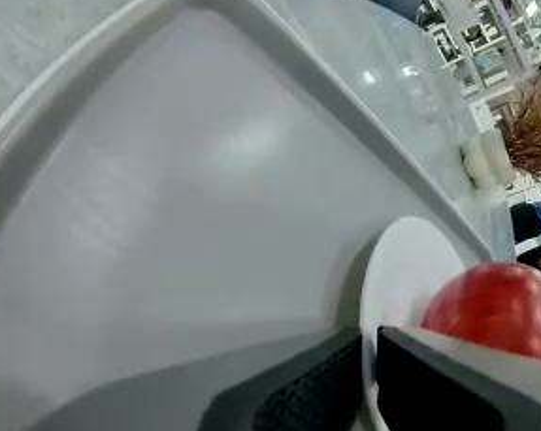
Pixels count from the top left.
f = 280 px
Who is nearer to the camera, the surface at [127, 364] or the apple located at [496, 305]?

The surface at [127, 364].

Which has the larger depth value, the surface at [487, 78] or the surface at [223, 162]?

The surface at [487, 78].

I'm checking: the tray located at [144, 187] further than 4 cm from the camera?

Yes.

Estimate the camera's range to the surface at [295, 128]. A rough figure will do.

Roughly 14 cm.

